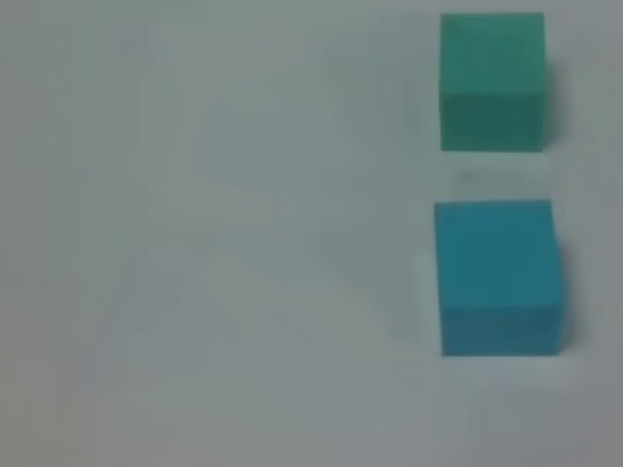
[INFO] grip width for the loose teal-green cube near <495, 81>: 0.04 m.
[INFO] the loose teal-green cube near <495, 81> z distance from camera: 0.40 m.
[INFO] camera depth of the loose sky-blue cube near <499, 278>: 0.35 m.
[INFO] the loose sky-blue cube near <499, 278> → the loose teal-green cube near <495, 81> length: 0.08 m.
